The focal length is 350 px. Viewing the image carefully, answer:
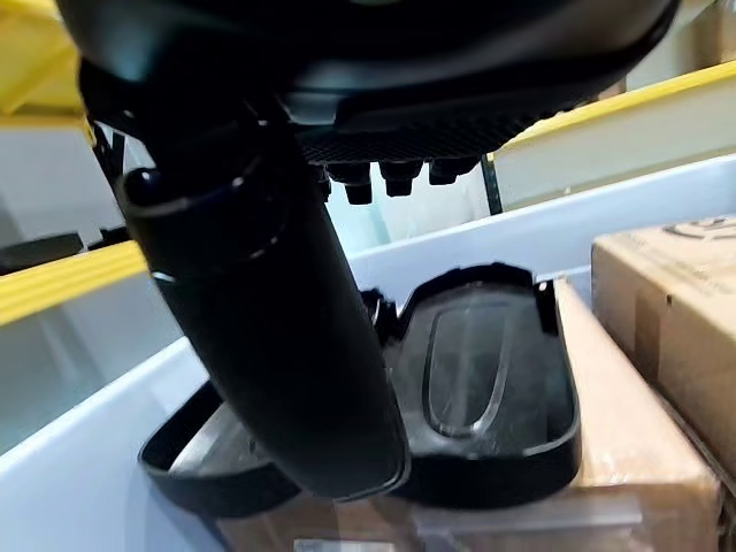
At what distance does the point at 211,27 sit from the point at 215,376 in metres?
0.060

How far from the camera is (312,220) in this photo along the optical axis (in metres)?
0.065

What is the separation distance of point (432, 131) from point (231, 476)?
0.548 feet

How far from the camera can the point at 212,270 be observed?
60 millimetres

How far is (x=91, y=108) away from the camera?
0.055 meters

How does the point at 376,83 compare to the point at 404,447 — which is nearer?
the point at 376,83

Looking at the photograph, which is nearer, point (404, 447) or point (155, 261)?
point (155, 261)

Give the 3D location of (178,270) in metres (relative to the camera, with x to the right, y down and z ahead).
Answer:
(-0.033, -0.003, 0.060)

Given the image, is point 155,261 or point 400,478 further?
point 400,478

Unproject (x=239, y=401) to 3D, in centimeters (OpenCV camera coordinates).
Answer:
(-2.6, 2.4, 7.2)

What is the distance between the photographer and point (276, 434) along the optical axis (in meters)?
0.076

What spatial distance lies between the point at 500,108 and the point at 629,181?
1.001 ft

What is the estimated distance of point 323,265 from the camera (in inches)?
2.65

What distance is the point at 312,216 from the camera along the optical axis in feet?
0.214

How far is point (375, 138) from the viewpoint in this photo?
0.244ft

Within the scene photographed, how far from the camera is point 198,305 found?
0.063 m

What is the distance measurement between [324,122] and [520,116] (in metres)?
0.037

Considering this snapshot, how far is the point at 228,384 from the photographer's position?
2.78 inches

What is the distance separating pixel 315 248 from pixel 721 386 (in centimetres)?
18.1

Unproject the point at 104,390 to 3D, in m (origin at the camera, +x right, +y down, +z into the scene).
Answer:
(-0.177, 0.070, 0.233)
